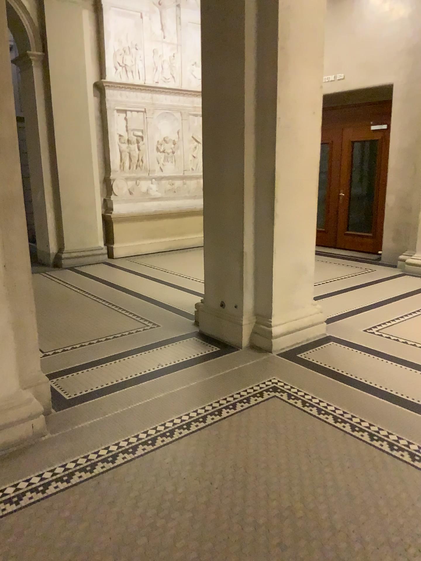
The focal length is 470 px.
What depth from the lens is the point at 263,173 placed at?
3801mm

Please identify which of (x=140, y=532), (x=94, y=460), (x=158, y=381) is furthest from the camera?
(x=158, y=381)

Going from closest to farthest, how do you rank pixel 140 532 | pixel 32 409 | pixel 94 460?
pixel 140 532 < pixel 94 460 < pixel 32 409

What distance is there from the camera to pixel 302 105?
3721 millimetres

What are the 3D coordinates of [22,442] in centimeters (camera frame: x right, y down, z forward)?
(-106, 95, 264)

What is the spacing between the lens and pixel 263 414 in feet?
9.66

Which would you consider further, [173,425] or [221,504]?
[173,425]

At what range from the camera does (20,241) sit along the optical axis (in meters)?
2.75

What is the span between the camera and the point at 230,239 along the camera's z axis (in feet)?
13.3

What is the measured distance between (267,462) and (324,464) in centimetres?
30

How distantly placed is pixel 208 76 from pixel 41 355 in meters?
2.66

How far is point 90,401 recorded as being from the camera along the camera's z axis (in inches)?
123

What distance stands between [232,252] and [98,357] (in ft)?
4.69

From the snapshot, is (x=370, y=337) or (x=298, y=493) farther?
(x=370, y=337)

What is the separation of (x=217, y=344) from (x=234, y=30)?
101 inches

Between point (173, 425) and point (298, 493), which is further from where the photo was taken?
point (173, 425)

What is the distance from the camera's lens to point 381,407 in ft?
9.80

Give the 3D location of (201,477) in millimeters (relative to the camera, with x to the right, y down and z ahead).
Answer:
(-40, 1025, 2350)

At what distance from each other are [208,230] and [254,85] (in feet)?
4.10

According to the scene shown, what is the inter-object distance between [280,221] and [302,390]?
140 centimetres

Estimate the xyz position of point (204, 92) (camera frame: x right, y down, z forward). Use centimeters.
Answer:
(-5, -150, 385)

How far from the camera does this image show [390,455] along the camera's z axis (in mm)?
2498

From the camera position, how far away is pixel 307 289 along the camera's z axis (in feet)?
13.8
